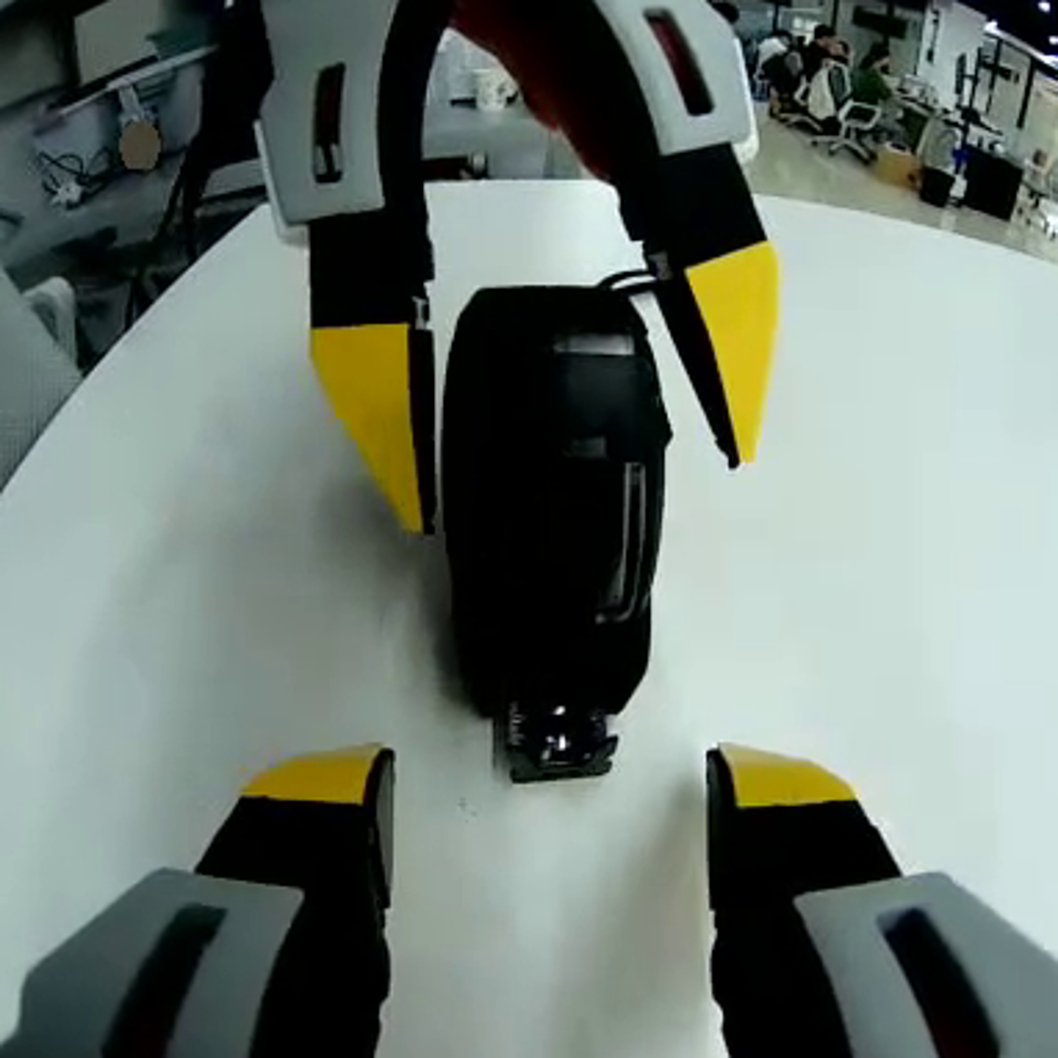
**Question:** How wide does the tape measure measure?
[1] 1.0 in [2] 3.1 in [3] 1.8 in [4] 0.6 in
**Answer:** 3

**Question:** Checking: how far is the tape measure from my camera right now?
[1] 2.9 in [2] 4.2 in
**Answer:** 2

